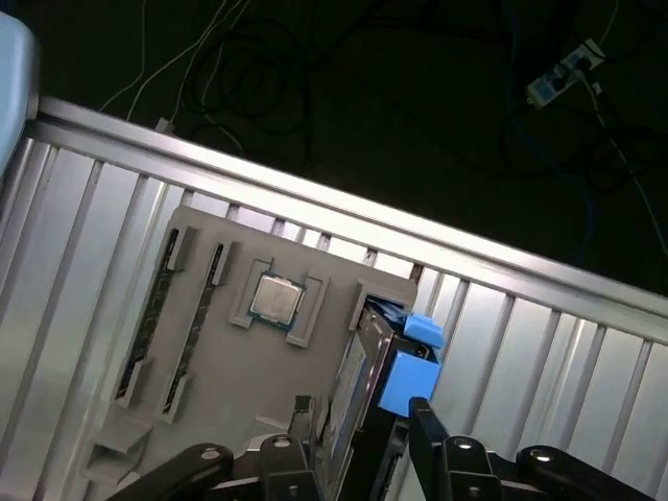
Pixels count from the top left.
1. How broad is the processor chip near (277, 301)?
1.4 in
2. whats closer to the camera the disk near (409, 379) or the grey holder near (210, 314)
the disk
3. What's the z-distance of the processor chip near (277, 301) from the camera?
12.6 in
